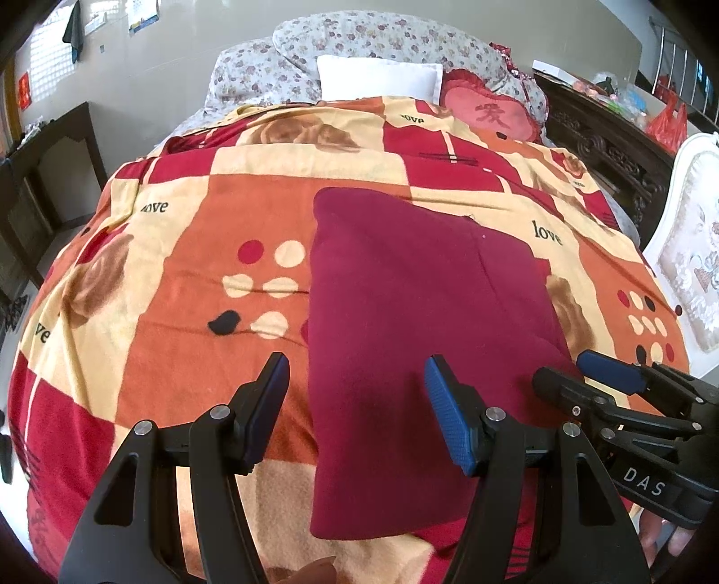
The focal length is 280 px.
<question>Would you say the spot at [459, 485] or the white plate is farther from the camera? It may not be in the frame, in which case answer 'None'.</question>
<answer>None</answer>
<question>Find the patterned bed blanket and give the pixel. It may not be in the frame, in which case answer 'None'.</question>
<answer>[189, 251]</answer>
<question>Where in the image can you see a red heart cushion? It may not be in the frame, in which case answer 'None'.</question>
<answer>[490, 114]</answer>
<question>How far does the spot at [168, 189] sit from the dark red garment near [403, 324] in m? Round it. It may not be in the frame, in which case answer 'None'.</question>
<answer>Best guess: 0.36 m.</answer>
